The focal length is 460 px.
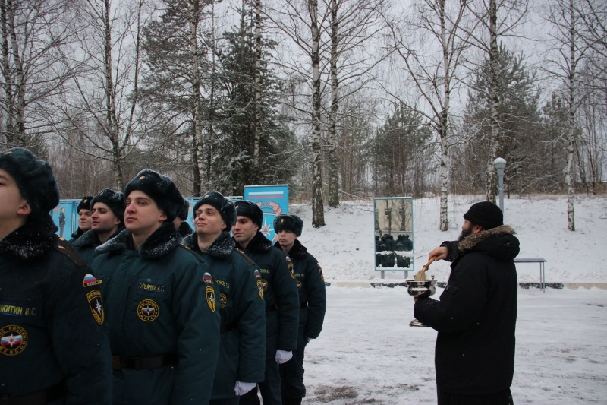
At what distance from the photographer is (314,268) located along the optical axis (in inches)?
210

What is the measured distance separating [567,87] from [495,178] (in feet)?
15.6

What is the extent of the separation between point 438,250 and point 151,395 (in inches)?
85.3

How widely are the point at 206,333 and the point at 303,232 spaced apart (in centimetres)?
1721

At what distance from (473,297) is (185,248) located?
1761 millimetres

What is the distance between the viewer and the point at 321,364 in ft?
21.7

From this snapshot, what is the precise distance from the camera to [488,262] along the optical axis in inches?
115

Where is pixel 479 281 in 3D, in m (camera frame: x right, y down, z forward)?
(1.10, 0.49, 2.87)

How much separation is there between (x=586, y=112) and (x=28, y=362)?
38.4 m

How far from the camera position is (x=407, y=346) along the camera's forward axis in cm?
747

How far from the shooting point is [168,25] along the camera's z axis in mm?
23703

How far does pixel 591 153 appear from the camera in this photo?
106 ft

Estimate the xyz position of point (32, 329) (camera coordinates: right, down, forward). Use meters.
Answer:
(-1.03, 0.48, 1.76)

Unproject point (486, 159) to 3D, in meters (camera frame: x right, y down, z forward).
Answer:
(11.27, -2.61, 28.36)

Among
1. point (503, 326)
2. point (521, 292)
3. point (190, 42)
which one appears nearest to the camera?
point (503, 326)

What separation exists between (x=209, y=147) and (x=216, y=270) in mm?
20815

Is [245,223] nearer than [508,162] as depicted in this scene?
Yes

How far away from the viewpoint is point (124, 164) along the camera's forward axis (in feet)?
81.2

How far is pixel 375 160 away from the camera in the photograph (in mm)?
36250

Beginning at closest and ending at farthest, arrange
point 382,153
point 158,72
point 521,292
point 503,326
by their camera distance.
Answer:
point 503,326
point 521,292
point 158,72
point 382,153

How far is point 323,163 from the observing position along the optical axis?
3064 centimetres

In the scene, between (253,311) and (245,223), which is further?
(245,223)

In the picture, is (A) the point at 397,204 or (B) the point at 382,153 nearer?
(A) the point at 397,204
